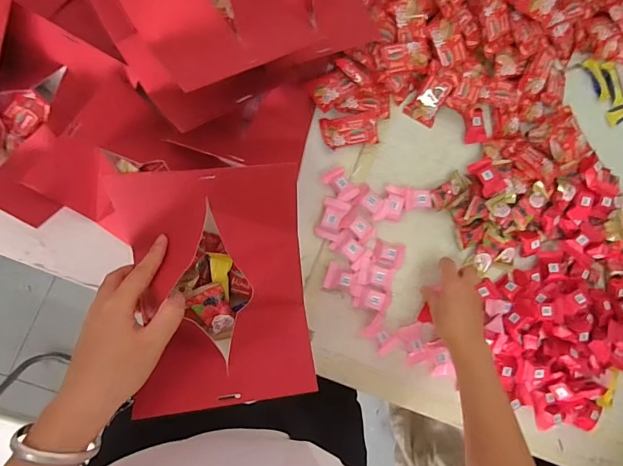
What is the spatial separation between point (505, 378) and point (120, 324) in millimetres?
522

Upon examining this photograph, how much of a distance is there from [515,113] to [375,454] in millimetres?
1126

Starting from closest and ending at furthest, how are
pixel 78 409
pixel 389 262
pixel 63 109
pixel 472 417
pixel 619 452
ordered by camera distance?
pixel 78 409 < pixel 472 417 < pixel 63 109 < pixel 389 262 < pixel 619 452

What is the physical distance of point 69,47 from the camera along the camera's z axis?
0.449 m

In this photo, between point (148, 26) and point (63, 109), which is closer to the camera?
point (148, 26)

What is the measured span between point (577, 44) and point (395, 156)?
336mm

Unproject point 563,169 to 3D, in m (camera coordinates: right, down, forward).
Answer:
(0.373, -0.094, 0.565)

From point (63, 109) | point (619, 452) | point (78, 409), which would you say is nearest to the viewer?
point (78, 409)

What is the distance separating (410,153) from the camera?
0.561 m

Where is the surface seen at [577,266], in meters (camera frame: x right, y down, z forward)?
(0.401, 0.051, 0.569)

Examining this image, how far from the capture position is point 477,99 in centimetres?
55.4

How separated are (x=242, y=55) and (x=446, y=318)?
1.220ft

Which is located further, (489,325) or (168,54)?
(489,325)

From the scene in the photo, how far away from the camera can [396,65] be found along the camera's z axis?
53.0 cm

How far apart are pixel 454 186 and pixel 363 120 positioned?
0.531ft

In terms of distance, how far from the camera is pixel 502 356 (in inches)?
22.01

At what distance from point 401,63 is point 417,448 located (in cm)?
97.7

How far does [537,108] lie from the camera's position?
578 mm

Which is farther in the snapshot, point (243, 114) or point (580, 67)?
point (580, 67)

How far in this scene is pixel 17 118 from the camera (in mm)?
452

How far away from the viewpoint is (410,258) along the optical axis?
0.554 meters

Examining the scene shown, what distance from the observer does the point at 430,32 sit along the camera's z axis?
1.727ft

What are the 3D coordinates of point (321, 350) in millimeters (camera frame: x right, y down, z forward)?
(14, 161, 527)
